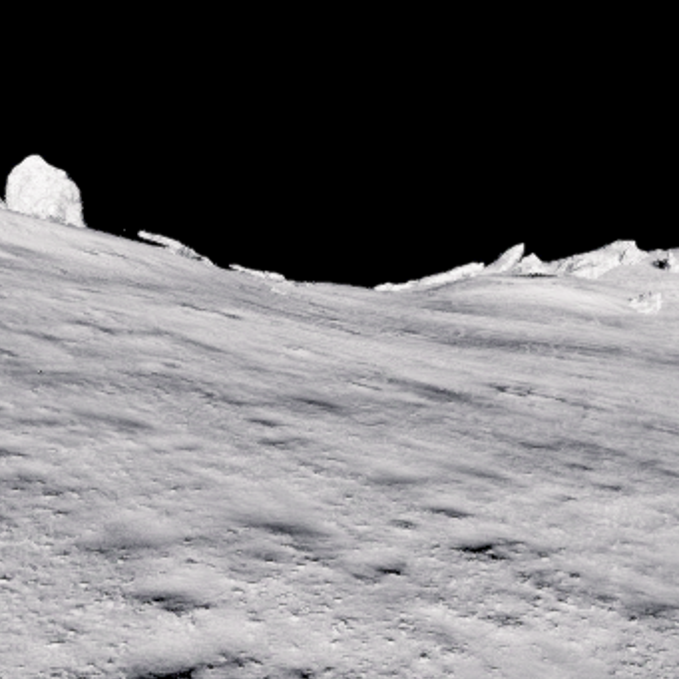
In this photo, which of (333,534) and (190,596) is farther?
(333,534)

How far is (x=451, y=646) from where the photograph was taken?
546cm

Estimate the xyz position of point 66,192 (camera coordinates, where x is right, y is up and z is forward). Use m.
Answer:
(-13.30, 6.97, 36.39)

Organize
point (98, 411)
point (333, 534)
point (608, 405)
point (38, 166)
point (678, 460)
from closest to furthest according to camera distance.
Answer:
point (333, 534)
point (98, 411)
point (678, 460)
point (608, 405)
point (38, 166)

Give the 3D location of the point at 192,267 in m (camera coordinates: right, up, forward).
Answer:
(-6.88, 3.17, 33.74)

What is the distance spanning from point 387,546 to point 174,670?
309 centimetres

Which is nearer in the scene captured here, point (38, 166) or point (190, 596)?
point (190, 596)

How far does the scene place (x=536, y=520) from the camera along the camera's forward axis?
8604 mm

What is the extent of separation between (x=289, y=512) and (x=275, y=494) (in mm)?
563

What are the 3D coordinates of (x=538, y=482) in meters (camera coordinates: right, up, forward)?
(3.39, -2.46, 10.20)

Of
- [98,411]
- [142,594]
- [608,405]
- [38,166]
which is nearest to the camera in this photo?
[142,594]

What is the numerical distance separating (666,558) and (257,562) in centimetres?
546

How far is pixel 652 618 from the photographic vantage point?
624 cm

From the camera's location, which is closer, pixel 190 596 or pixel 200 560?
pixel 190 596

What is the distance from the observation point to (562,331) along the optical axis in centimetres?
4423

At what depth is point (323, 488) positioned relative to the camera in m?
8.88

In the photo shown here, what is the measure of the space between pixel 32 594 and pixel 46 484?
8.01 feet

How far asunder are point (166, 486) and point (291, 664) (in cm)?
382

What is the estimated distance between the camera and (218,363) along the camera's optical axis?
51.0ft

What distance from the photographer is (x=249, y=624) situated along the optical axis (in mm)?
5529

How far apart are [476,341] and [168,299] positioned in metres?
13.1

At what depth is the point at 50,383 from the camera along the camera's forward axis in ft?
39.5

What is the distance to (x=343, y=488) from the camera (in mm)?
8969
